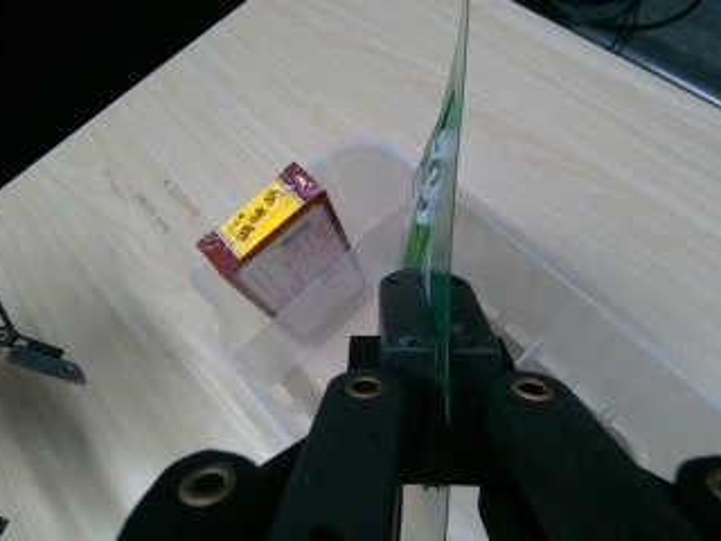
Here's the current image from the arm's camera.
Question: whats closer to the camera the point at (528, 343) or the point at (104, 323)
Return JSON.
Answer: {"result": "point at (528, 343)"}

Question: Say the depth of the point at (149, 460). (Unit: cm) Return JSON.
Answer: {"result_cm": 31.2}

Question: Quick one: depth of the point at (332, 438)? (Unit: cm) Return JSON.
Answer: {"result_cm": 6.0}

Question: Range to the point at (32, 285)? (Unit: cm) Return JSON.
Answer: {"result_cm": 38.8}

Question: what's the real distance the point at (528, 343) to the point at (332, 438)
(Unit: cm) Return JSON.
Answer: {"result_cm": 24.6}

